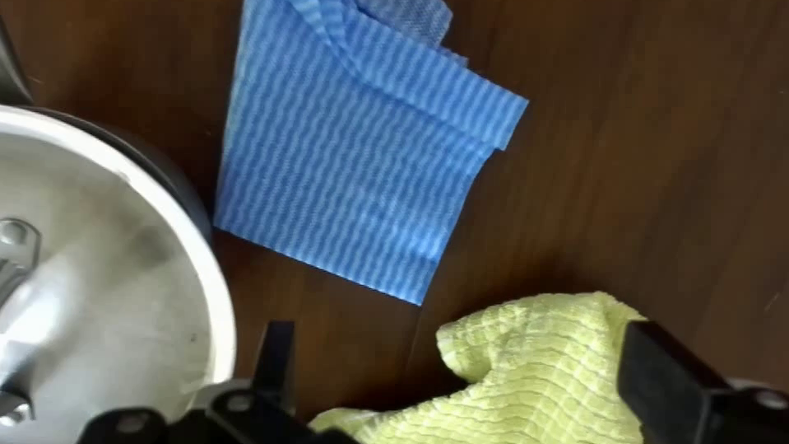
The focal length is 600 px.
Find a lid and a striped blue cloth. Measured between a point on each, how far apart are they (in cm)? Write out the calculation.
Lid: at (86, 304), depth ~ 28.9 cm
Striped blue cloth: at (351, 147), depth ~ 34.4 cm
Offset in the image plane ~ 15.4 cm
Depth offset = 34.4 - 28.9 = 5.5 cm
Total distance = sqrt(offset in the image plane**2 + depth offset**2) = sqrt(15.4**2 + 5.5**2) = 16.4 cm
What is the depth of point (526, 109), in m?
0.345
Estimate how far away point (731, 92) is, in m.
0.347
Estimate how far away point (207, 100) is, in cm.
33.7
